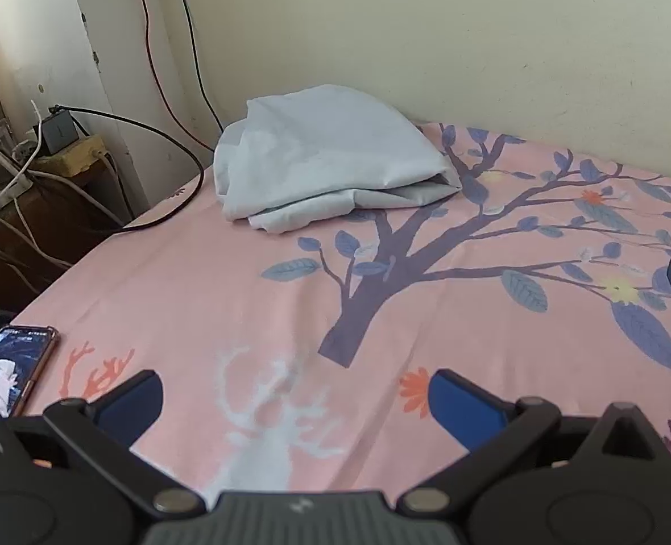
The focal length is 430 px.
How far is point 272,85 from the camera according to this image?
56.6cm

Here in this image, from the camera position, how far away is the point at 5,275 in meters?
0.430

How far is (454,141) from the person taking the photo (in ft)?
1.515

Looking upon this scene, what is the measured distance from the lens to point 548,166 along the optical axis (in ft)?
1.333

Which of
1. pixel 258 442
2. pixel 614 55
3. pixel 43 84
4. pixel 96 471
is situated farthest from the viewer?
pixel 43 84

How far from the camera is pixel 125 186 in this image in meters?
0.594

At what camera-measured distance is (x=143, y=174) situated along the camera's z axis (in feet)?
1.932

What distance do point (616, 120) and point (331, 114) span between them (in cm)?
33.0

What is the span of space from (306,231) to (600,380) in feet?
0.833

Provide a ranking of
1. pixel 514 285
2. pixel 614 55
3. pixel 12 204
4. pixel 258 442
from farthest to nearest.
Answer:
1. pixel 12 204
2. pixel 614 55
3. pixel 514 285
4. pixel 258 442

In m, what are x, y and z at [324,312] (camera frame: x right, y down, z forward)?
(-0.007, 0.027, 0.281)

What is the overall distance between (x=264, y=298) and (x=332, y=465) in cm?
13.7

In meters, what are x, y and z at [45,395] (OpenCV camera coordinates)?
(-0.209, 0.090, 0.246)

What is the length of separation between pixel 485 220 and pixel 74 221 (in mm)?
527

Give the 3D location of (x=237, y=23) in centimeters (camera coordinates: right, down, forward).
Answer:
(-13.3, -35.7, 51.9)

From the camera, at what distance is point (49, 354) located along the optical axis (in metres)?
0.273

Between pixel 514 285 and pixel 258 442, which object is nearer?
pixel 258 442

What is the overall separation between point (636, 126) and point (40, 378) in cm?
62.8

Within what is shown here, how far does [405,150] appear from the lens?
38.6 centimetres

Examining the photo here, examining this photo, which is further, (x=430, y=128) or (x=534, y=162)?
(x=430, y=128)

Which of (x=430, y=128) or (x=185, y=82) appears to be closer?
(x=430, y=128)

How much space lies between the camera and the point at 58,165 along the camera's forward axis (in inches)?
18.93

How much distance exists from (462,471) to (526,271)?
251mm
